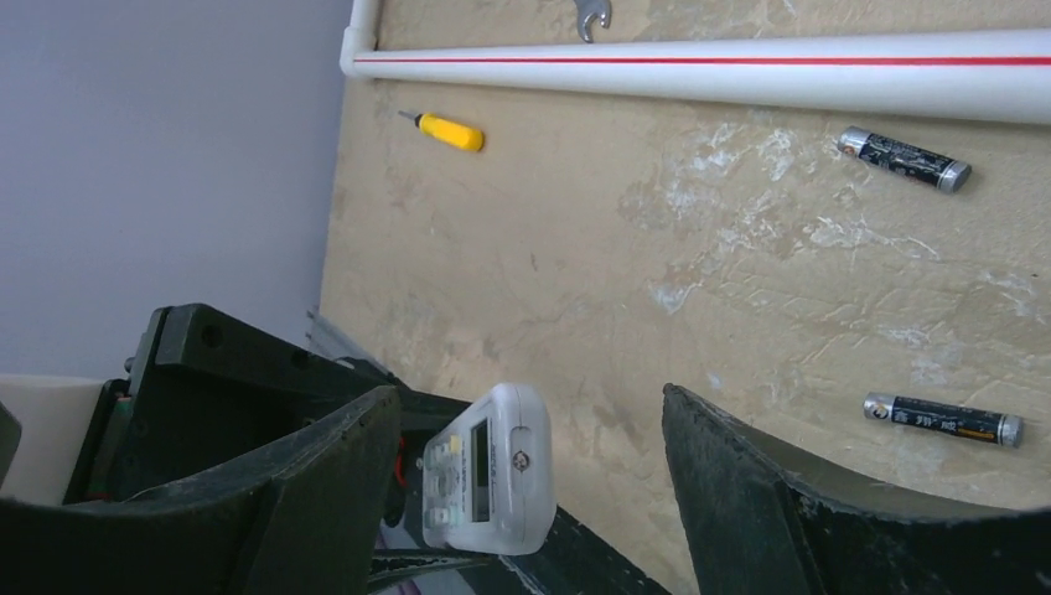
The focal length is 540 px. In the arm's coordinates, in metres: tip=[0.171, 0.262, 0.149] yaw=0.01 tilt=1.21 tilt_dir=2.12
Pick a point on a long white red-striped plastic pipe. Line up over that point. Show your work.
Long white red-striped plastic pipe: at (943, 74)
Going straight down, the gripper lands at: (778, 388)
Gap right in the image ≈ 0.074 m
Gap up in the image ≈ 0.096 m
Image right, in the arm's axes = (cos(yaw), sin(yaw)) = (cos(0.01), sin(0.01)) = (1.000, 0.010)
Image up, in the arm's axes = (-sin(yaw), cos(yaw)) = (-0.010, 1.000)
Move = gap right × image right + gap up × image up = 0.074 × (1.000, 0.010) + 0.096 × (-0.010, 1.000) = (0.073, 0.097) m
New position = tip + move = (0.171, 0.262) + (0.073, 0.097) = (0.244, 0.359) m
Distance to move = √(0.073² + 0.097²) = 0.121 m
Lined up before moving (within 0.02 m)? 0.121 ≥ 0.02, so no
